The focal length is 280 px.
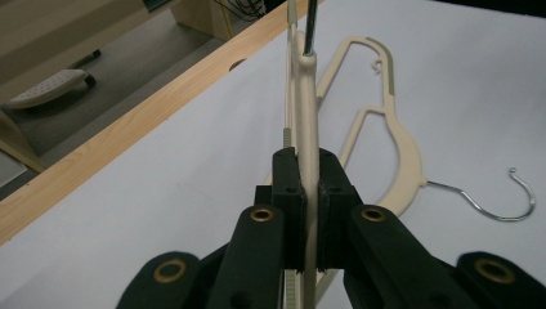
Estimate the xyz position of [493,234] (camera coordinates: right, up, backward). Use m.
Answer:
(0.165, -0.060, -0.207)

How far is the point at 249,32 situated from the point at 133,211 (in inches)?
13.99

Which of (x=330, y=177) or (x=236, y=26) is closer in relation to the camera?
(x=330, y=177)

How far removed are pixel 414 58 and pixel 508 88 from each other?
0.333 feet

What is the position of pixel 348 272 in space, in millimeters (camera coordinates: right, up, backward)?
(21, -33, -77)

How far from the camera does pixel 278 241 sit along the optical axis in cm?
6.2

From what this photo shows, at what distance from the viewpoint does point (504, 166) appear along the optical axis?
238 mm

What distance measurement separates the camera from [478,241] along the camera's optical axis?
206 mm

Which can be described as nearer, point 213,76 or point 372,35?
point 372,35

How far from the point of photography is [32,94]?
55.84 inches

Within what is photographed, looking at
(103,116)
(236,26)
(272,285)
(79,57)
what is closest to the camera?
(272,285)

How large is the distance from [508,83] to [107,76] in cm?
183.4

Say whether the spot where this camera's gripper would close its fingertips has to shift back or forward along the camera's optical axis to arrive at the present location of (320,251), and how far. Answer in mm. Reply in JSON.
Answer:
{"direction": "back", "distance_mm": 32}

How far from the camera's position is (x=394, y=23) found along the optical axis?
1.291 feet

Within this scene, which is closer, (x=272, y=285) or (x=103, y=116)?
(x=272, y=285)

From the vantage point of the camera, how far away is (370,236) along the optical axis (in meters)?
0.062

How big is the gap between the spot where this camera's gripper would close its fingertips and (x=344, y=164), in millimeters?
162

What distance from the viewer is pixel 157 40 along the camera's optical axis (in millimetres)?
1773

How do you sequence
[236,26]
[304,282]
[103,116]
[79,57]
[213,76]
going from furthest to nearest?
[236,26] → [103,116] → [79,57] → [213,76] → [304,282]

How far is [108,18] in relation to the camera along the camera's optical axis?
1.143 metres

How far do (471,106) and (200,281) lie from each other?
32.2 centimetres

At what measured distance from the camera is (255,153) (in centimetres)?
29.4

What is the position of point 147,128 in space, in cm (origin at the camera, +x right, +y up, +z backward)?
(-17.3, 3.6, -38.1)

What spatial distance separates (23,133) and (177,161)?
1628 millimetres

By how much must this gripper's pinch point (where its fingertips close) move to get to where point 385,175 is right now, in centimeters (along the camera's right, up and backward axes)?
(9.2, -1.2, -13.9)

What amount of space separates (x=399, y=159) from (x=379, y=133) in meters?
0.037

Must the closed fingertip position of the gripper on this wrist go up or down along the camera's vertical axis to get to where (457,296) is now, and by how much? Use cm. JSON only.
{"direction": "down", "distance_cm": 1.6}
